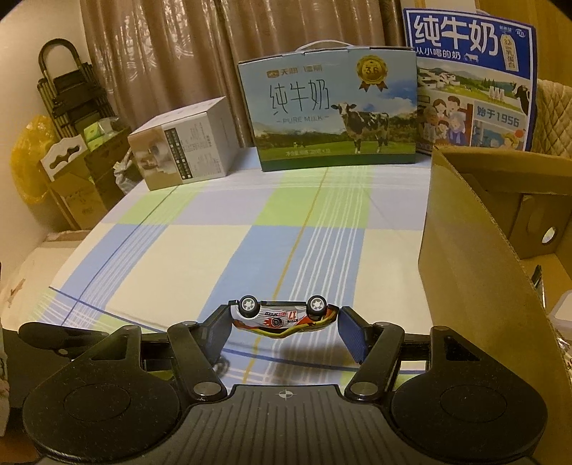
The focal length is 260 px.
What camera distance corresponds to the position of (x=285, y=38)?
38.95 inches

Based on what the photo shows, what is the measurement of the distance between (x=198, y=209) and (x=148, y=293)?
0.17m

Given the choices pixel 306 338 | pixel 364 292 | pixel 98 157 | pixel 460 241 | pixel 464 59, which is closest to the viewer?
pixel 460 241

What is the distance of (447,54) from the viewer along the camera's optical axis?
27.4 cm

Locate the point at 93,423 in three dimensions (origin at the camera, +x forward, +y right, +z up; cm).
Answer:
(3.6, -4.1, -3.7)

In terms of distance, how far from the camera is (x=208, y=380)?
0.201ft

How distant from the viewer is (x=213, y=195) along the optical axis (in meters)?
0.43

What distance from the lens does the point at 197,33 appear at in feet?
3.29

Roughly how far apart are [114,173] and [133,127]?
790 mm

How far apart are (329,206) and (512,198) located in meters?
0.23

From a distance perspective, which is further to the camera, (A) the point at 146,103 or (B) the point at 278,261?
(A) the point at 146,103

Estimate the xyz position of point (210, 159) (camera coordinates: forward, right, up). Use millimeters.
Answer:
(452, -135, 160)

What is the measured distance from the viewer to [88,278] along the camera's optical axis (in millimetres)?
328

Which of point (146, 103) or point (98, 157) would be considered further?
point (146, 103)

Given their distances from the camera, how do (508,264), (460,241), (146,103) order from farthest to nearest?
(146,103)
(460,241)
(508,264)

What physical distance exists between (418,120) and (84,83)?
1.97 meters

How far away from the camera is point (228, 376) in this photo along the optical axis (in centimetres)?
19.9

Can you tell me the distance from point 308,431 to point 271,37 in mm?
1411

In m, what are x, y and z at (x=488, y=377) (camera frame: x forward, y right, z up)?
(0.051, 0.055, -0.035)

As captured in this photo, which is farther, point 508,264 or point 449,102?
point 449,102

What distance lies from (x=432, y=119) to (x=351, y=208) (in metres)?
0.24

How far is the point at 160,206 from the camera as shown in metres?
0.45

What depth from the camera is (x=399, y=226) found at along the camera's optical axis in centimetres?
29.7
